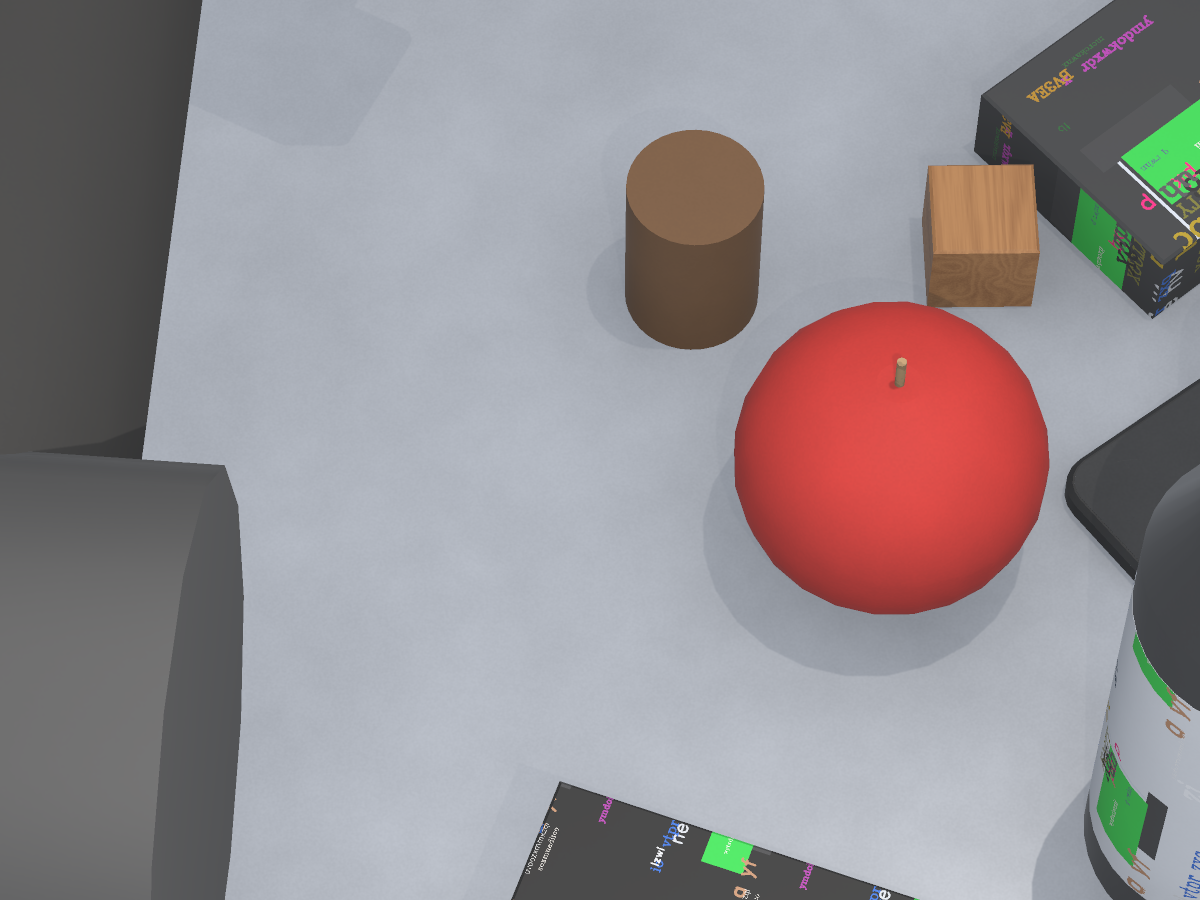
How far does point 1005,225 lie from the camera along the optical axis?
3.927 ft

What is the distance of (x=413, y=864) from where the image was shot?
1133 mm

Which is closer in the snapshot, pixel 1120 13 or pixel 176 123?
pixel 176 123

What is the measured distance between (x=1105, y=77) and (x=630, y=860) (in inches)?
11.39

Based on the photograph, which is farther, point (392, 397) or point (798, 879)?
point (392, 397)

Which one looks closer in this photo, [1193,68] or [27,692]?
[27,692]

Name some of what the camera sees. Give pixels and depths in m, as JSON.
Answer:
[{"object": "cube", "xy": [980, 235], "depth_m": 1.195}]

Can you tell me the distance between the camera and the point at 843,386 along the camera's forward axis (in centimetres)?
112.0

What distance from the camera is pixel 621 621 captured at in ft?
3.834

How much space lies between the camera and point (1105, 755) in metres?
1.092

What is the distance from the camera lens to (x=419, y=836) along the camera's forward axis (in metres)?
1.137

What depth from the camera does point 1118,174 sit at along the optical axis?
3.953 ft

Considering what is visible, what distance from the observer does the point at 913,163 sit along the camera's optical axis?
124.1 centimetres

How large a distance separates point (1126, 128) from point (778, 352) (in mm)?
133

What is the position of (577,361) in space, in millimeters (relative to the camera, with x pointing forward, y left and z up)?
(1209, 6, 24)

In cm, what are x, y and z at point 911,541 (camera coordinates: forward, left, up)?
(111.6, -7.8, -2.3)

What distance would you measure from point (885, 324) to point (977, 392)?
3.0 centimetres

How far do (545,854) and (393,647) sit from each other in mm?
124
